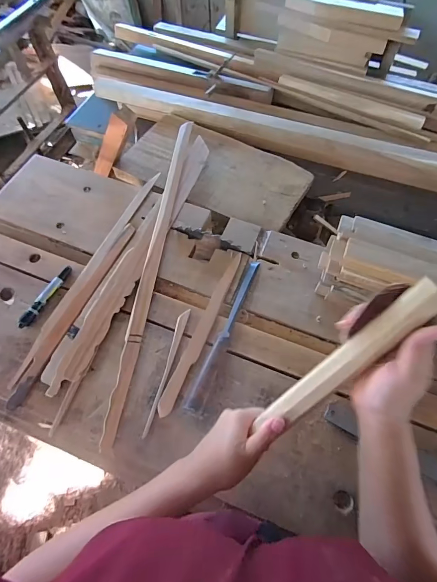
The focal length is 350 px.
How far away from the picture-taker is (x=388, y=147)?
867mm

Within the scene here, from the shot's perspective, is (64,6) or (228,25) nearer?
(228,25)

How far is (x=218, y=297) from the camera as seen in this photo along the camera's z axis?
661 millimetres

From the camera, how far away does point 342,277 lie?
1.894 ft

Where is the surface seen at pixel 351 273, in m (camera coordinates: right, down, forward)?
(0.216, -0.030, 0.557)

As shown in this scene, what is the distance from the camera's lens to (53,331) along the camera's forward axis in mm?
636

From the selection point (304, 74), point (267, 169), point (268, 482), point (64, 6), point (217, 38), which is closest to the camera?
point (268, 482)

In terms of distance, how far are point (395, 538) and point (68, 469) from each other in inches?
48.39

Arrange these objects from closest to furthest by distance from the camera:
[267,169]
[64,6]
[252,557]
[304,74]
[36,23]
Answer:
[252,557]
[267,169]
[304,74]
[36,23]
[64,6]

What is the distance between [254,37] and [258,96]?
257 mm

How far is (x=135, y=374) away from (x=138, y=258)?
0.221m

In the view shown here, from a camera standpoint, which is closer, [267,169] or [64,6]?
[267,169]

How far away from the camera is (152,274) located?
678mm

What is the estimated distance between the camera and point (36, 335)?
2.094 feet

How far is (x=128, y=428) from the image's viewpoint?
0.574 m

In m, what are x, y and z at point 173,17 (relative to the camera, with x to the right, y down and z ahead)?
(-0.254, -1.554, 1.845)

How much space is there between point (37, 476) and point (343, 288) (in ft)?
4.105

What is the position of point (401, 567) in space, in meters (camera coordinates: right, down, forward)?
(0.172, 0.256, 0.344)

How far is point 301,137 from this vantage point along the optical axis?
86.8 centimetres

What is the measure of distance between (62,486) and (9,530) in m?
0.176

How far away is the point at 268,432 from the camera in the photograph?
1.317 feet

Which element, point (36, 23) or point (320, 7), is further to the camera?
point (36, 23)

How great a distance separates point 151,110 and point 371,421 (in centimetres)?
94.4
